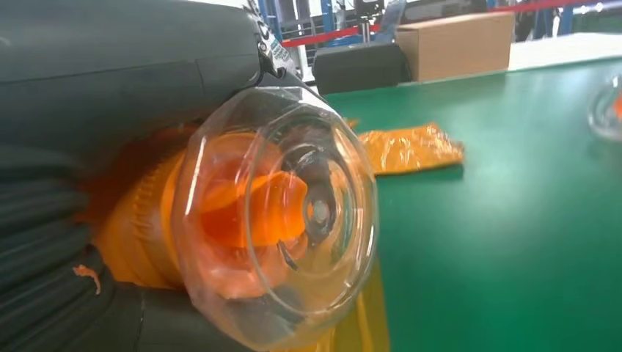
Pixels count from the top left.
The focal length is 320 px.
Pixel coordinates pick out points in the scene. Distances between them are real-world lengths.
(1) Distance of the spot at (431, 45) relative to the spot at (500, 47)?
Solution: 15.9cm
